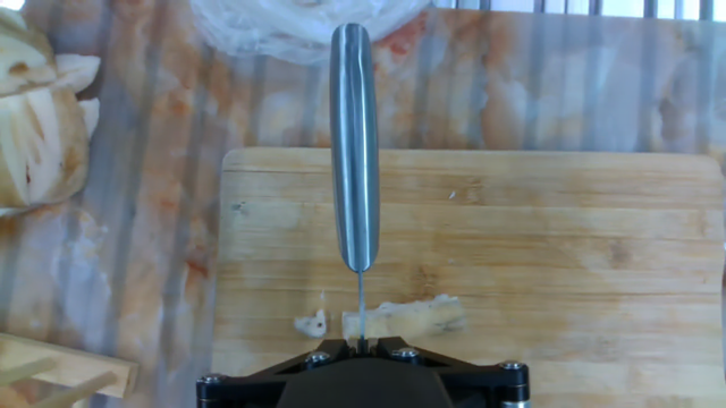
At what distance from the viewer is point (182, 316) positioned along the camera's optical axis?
0.359 m

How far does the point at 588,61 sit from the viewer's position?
1.212 ft

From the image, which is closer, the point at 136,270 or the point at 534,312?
the point at 534,312

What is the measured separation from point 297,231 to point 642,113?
0.256m

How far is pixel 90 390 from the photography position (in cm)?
31.6

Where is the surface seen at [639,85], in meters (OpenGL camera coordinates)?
(0.193, 0.090, -0.366)

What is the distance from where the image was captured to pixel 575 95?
367 mm

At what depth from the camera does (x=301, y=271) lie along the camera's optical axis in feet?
1.126

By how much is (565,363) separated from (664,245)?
101 millimetres

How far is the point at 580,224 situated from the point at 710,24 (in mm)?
181

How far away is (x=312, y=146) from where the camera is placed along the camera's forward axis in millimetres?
369

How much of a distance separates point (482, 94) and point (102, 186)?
0.925 feet

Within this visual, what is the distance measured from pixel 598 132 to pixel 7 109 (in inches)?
15.23

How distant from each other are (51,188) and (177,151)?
0.278ft

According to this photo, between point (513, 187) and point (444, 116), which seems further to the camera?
point (444, 116)

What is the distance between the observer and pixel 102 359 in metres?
0.348

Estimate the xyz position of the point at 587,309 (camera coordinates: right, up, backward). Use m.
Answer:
(0.143, -0.064, -0.334)

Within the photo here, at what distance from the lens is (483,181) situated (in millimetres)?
346

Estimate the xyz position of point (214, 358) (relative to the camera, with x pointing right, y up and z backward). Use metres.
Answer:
(-0.100, -0.097, -0.338)

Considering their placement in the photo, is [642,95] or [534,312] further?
[642,95]

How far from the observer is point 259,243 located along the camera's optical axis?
1.135ft
